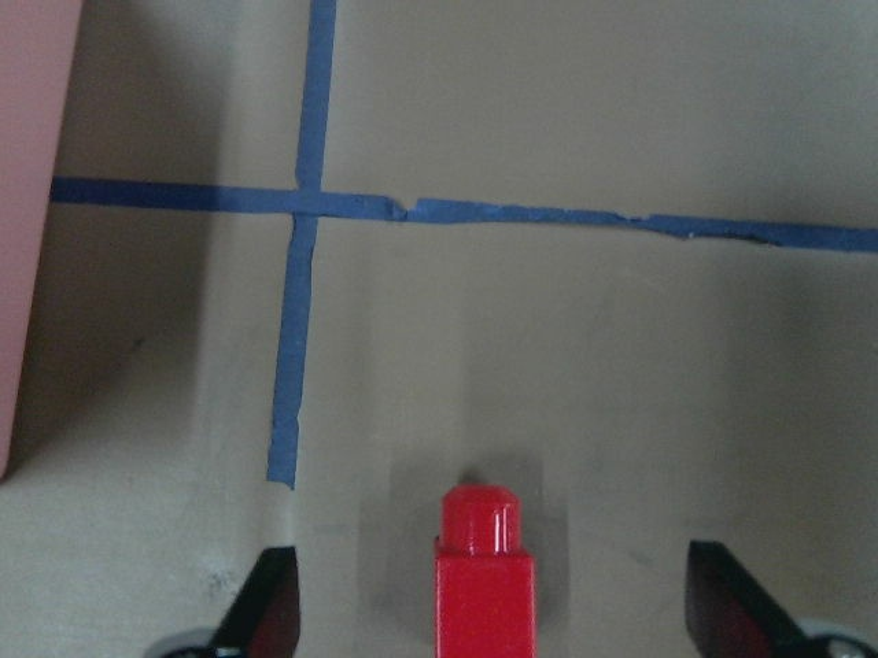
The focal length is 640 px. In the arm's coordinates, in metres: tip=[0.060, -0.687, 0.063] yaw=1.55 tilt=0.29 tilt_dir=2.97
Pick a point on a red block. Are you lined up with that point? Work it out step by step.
Red block: pixel (486, 610)
Going straight down, the gripper lands at: (473, 533)
Offset right in the image: about 0.002 m
Offset up in the image: about -0.022 m
Image right, in the arm's axes = (cos(yaw), sin(yaw)) = (cos(1.55), sin(1.55)) = (0.021, 1.000)
Image up, in the arm's axes = (-sin(yaw), cos(yaw)) = (-1.000, 0.021)
Move = offset right * image right + offset up * image up = 0.002 * (0.021, 1.000) + (-0.022) * (-1.000, 0.021) = (0.022, 0.002) m
New position = tip + move = (0.060, -0.687) + (0.022, 0.002) = (0.082, -0.685) m
Length of the move = sqrt(0.022^2 + 0.002^2) = 0.022 m
Lined up (within 0.02 m)? 0.022 >= 0.02, so no
